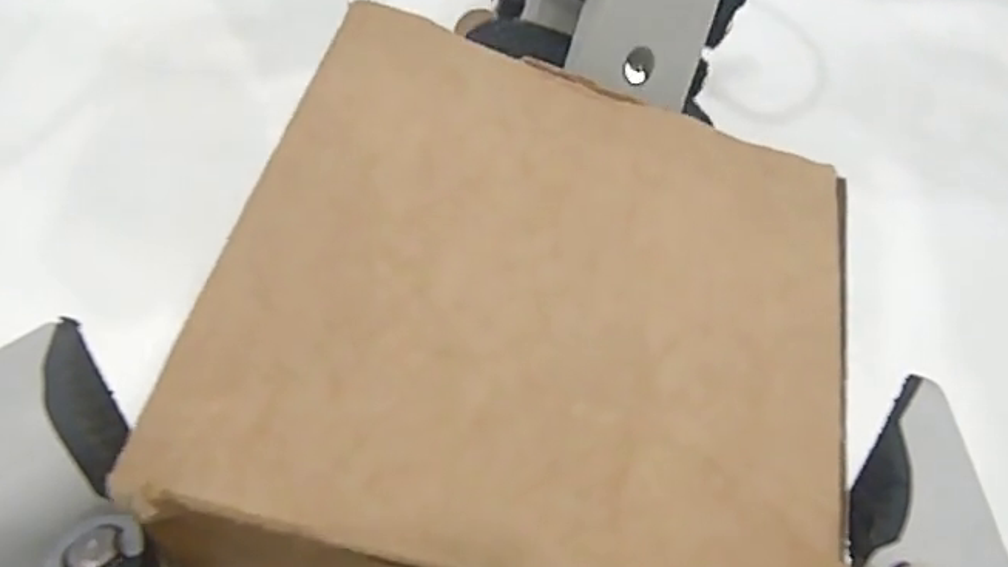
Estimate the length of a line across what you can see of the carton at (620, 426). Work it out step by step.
Real span ≈ 8.3 cm
Edge pixels: (208, 276), (845, 508)
Span in the image = √((845 − 208)² + (508 − 276)²) = 678 px
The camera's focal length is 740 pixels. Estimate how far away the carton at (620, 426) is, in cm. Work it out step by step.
Depth = focal length × real span ÷ span in the image = 740 × 8.3 ÷ 678 = 9.1 cm
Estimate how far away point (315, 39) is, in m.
0.218
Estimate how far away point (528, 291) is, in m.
0.096
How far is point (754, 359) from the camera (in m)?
0.100
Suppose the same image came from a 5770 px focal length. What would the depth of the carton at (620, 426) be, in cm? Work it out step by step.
Depth = focal length × real span ÷ span in the image = 5770 × 8.3 ÷ 678 = 70.6 cm
